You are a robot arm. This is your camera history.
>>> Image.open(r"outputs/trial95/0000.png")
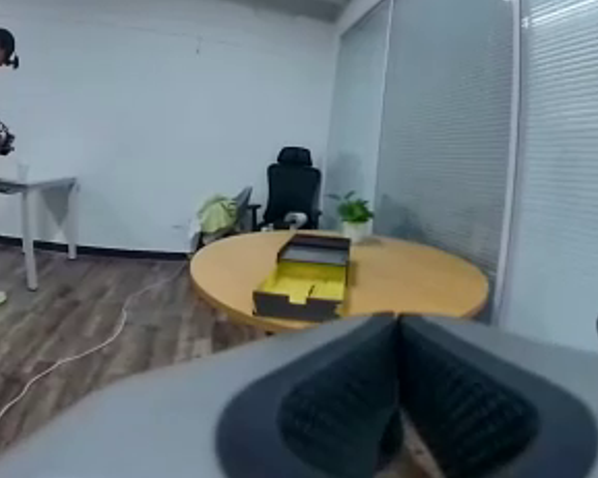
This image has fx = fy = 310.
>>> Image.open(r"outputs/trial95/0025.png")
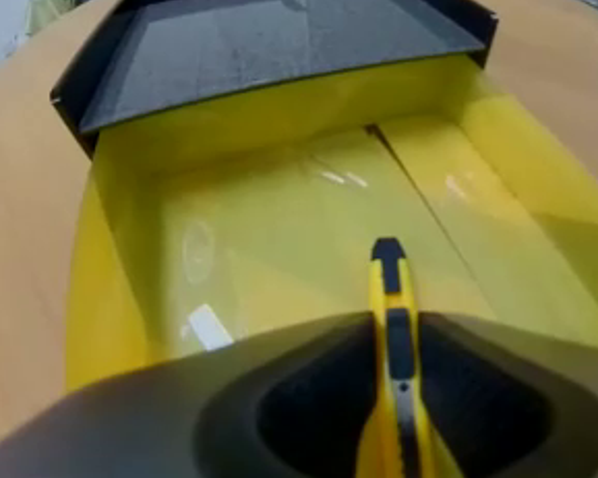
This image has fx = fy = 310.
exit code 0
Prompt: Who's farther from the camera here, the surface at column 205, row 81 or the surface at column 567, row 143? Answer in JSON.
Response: {"result": "surface at column 567, row 143"}

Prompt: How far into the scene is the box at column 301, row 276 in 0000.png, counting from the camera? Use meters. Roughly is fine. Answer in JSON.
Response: {"result_m": 0.9}

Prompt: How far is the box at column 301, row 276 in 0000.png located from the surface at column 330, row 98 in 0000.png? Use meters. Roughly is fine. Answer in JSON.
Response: {"result_m": 2.6}

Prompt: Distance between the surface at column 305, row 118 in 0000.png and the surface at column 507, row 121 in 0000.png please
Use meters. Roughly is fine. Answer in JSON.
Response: {"result_m": 2.4}

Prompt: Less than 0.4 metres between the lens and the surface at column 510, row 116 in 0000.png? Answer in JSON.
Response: {"result": false}

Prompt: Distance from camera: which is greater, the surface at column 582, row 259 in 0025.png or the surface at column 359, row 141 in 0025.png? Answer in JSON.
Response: {"result": "surface at column 359, row 141 in 0025.png"}

